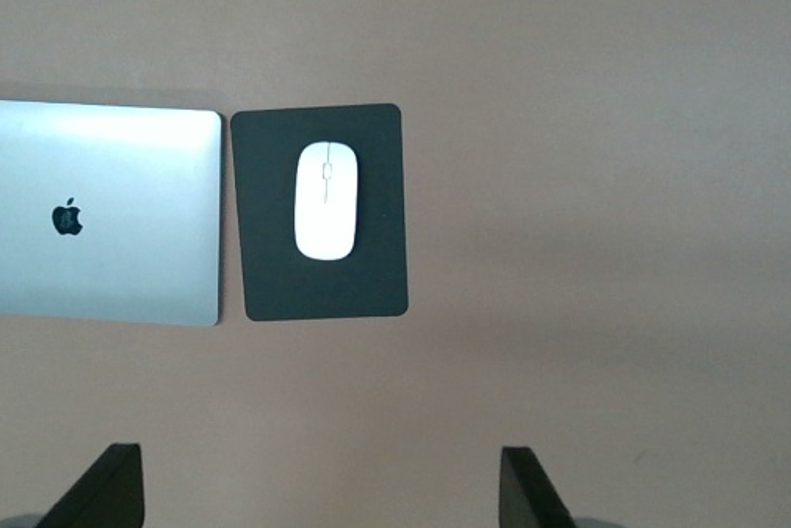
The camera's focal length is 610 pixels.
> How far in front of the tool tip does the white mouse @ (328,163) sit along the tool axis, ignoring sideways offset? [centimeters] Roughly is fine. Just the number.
42
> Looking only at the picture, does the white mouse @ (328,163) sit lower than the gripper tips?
no
